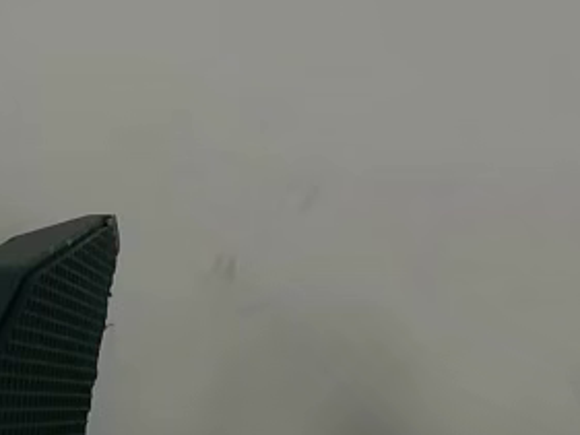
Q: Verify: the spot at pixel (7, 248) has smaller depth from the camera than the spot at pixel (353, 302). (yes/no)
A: yes
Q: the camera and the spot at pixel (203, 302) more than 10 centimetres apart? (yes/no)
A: yes
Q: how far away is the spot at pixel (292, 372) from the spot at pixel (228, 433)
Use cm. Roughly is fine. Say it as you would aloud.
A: two centimetres
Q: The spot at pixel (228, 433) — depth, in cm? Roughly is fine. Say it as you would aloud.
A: fifteen centimetres
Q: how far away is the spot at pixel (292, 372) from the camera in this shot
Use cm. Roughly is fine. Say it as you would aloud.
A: seventeen centimetres
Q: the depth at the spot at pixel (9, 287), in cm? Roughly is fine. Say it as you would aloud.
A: eight centimetres
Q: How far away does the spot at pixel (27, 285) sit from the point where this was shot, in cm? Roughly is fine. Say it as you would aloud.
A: eight centimetres
